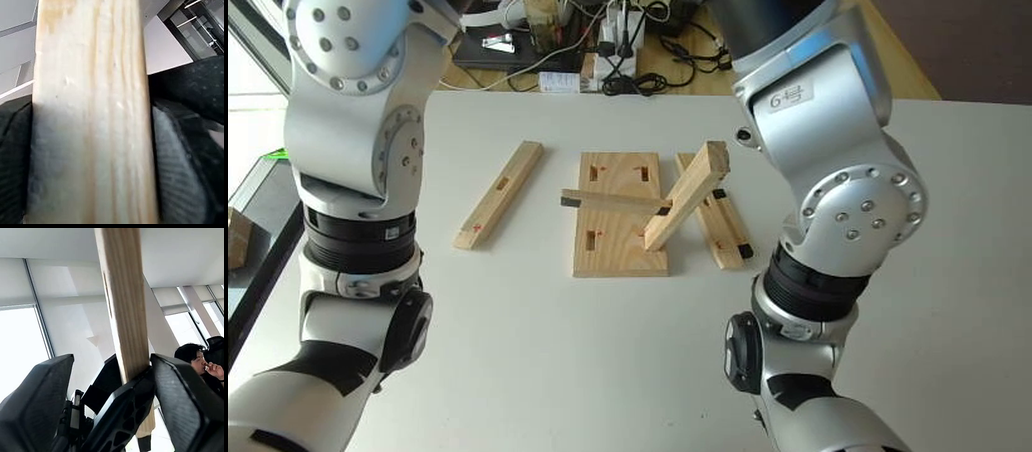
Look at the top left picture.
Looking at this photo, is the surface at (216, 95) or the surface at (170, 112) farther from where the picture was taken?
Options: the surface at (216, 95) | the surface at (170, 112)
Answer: the surface at (216, 95)
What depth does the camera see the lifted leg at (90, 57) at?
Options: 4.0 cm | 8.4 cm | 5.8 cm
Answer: 8.4 cm
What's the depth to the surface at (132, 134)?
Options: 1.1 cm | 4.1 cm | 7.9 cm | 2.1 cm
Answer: 7.9 cm
